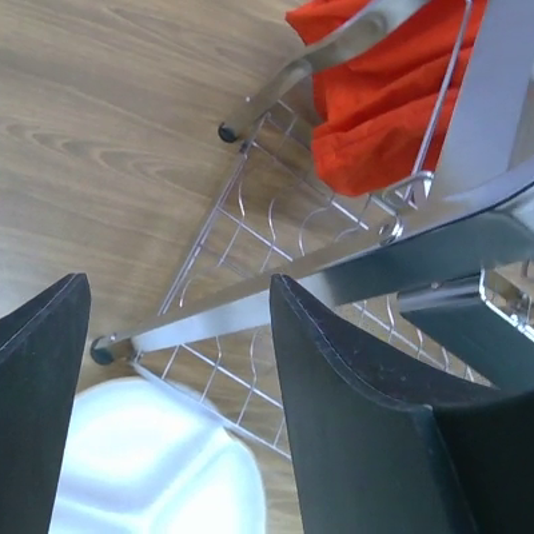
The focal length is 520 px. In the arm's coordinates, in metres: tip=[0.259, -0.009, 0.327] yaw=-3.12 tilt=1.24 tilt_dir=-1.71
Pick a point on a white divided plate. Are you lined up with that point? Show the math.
White divided plate: at (152, 463)
Where the gripper would land if lowered vertically: (37, 359)
Offset right in the picture ≈ 0.093 m
Offset up in the picture ≈ -0.080 m
Picture right, in the arm's axes = (cos(yaw), sin(yaw)) = (cos(-3.12), sin(-3.12)) = (-1.000, -0.022)
Picture up, in the arm's axes = (-sin(yaw), cos(yaw)) = (0.022, -1.000)
Move = offset right × picture right + offset up × picture up = 0.093 × (-1.000, -0.022) + (-0.080) × (0.022, -1.000) = (-0.095, 0.078) m
New position = tip + move = (0.259, -0.009) + (-0.095, 0.078) = (0.164, 0.069) m
Length of the move = √((-0.095)² + 0.078²) = 0.123 m
Lined up (within 0.02 m)? 0.123 ≥ 0.02, so no
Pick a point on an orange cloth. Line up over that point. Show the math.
Orange cloth: at (375, 100)
Where the gripper would land if lowered vertically: (37, 359)
Offset right in the picture ≈ 0.224 m
Offset up in the picture ≈ 0.196 m
Picture right, in the arm's axes = (cos(yaw), sin(yaw)) = (cos(-3.12), sin(-3.12)) = (-1.000, -0.022)
Picture up, in the arm's axes = (-sin(yaw), cos(yaw)) = (0.022, -1.000)
Move = offset right × picture right + offset up × picture up = 0.224 × (-1.000, -0.022) + 0.196 × (0.022, -1.000) = (-0.220, -0.201) m
New position = tip + move = (0.259, -0.009) + (-0.220, -0.201) = (0.039, -0.210) m
Length of the move = √((-0.220)² + (-0.201)²) = 0.298 m
Lined up before moving (within 0.02 m)? 0.298 ≥ 0.02, so no
